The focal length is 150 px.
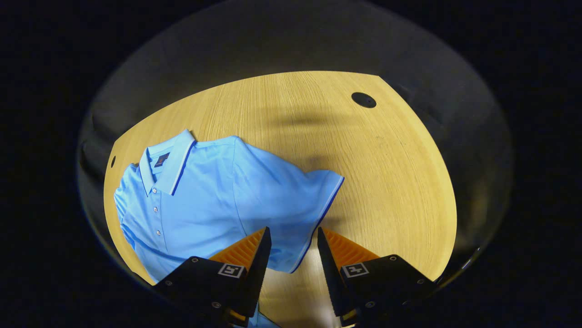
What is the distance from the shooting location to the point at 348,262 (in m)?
0.074

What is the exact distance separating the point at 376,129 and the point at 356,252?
20.4cm

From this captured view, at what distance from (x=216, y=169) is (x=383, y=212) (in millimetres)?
222

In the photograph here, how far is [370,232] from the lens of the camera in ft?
0.446

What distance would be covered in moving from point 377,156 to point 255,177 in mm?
167

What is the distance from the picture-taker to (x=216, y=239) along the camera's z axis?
133mm

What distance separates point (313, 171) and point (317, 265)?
0.411 ft

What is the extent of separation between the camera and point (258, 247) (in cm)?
10.1

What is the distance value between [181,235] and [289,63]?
16.35 inches

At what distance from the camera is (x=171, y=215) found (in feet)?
0.488

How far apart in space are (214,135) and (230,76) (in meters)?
0.195

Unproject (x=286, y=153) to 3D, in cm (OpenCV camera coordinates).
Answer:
(-0.7, -2.0, 18.6)

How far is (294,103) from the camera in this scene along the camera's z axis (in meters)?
0.230

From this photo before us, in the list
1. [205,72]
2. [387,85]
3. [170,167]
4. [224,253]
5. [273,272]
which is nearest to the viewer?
[224,253]

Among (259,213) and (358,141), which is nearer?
(259,213)

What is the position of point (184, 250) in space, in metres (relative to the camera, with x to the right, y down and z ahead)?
(-0.138, 0.121, 0.119)

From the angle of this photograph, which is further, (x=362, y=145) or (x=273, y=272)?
(x=362, y=145)

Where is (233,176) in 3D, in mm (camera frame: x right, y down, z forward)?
(-73, 12, 172)

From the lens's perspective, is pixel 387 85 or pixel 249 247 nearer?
pixel 249 247

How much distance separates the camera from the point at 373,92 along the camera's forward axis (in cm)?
25.0

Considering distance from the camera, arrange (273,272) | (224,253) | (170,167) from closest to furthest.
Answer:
(224,253) → (273,272) → (170,167)

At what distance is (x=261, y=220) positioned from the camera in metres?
0.150

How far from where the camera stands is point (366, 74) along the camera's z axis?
28.8cm
